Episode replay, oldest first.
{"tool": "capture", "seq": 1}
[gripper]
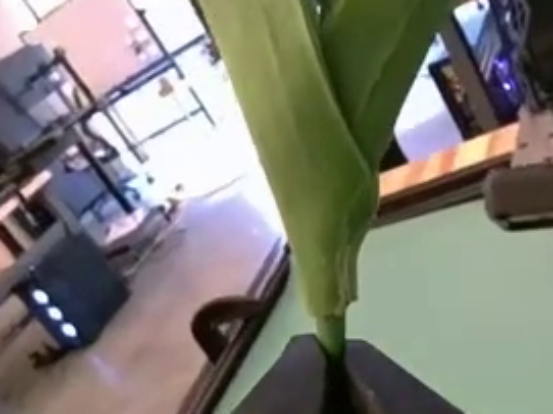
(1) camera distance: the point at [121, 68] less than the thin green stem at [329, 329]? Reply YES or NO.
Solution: NO
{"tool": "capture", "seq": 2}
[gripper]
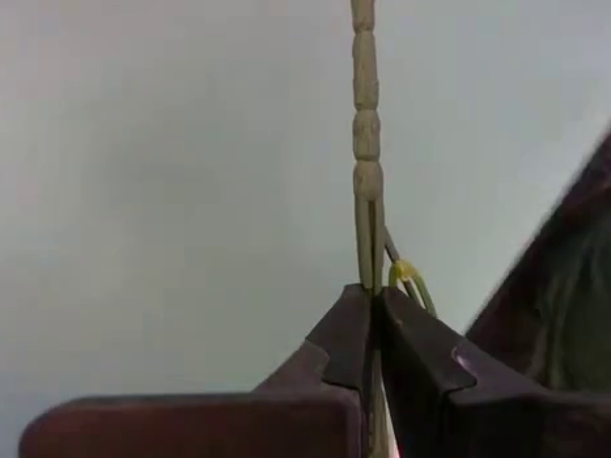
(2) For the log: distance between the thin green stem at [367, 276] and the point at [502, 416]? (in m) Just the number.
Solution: 0.07
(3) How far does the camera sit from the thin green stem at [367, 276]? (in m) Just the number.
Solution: 0.10
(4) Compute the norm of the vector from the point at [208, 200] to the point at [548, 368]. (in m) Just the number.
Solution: 0.64
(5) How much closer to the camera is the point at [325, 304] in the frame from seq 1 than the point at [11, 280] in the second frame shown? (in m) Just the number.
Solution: 0.07
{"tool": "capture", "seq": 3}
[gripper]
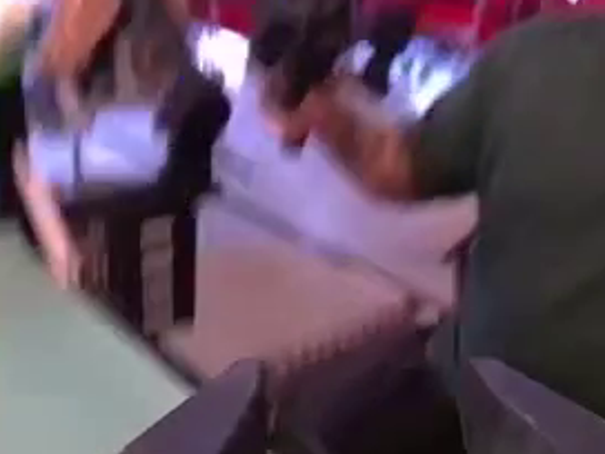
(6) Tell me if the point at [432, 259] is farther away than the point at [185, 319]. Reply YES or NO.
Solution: YES
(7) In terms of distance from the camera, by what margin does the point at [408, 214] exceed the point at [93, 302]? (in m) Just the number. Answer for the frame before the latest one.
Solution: 0.08
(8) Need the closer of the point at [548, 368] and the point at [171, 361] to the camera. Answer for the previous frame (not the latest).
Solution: point at [171, 361]
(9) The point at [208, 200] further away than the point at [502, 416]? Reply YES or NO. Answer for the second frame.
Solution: YES
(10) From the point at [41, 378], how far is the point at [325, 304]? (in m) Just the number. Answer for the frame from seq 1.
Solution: 3.78
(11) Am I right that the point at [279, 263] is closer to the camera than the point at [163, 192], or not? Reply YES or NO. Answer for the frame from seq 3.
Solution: NO
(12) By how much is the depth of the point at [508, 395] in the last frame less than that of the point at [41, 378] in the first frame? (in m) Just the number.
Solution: 3.44
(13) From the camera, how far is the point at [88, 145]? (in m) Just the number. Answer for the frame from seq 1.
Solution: 4.45
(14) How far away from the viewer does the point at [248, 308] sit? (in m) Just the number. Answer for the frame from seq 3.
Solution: 2.55
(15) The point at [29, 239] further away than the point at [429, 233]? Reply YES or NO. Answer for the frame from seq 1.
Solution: YES
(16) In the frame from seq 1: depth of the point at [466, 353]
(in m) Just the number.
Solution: 0.52
